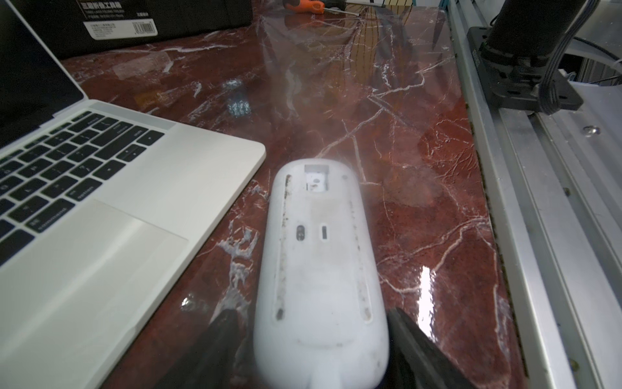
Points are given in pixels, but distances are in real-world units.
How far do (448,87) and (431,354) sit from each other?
255mm

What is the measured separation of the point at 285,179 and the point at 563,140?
225 mm

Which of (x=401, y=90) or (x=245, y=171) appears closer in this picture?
(x=245, y=171)

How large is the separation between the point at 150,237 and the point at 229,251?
45 mm

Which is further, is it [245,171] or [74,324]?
[245,171]

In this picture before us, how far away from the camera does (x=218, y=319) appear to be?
3.25 inches

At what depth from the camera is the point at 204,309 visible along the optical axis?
0.357ft

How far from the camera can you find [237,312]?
107 millimetres

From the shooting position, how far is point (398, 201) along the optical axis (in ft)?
0.478

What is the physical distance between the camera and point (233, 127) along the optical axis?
203 millimetres

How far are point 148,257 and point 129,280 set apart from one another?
1.2 centimetres

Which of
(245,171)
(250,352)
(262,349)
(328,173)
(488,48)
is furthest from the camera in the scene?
(488,48)

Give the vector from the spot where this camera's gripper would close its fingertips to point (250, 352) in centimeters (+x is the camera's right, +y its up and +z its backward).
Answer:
(-2.7, -1.6, -0.2)

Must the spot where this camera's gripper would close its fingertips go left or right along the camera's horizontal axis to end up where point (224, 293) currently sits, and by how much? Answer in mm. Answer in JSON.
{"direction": "left", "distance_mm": 45}

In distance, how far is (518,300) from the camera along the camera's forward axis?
0.108 meters

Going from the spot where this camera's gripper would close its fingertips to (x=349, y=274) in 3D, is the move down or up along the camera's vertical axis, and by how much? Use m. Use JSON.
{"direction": "up", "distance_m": 0.019}

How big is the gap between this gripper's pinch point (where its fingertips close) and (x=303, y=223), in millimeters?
38

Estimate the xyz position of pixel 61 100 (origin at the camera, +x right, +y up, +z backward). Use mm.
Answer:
(-238, 82, -206)

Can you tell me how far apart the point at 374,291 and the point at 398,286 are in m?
0.032

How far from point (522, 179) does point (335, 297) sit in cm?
16.4

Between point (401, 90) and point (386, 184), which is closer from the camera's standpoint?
point (386, 184)

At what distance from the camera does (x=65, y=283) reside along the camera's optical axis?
11.0 centimetres

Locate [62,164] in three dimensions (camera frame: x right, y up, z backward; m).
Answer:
(-0.189, 0.020, -0.165)

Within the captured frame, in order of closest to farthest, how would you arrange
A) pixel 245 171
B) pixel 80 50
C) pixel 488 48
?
pixel 245 171 < pixel 488 48 < pixel 80 50

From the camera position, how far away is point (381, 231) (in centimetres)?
13.2

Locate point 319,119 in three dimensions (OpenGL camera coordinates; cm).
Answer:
(0.9, 6.6, -20.8)

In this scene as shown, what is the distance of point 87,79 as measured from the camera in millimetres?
276
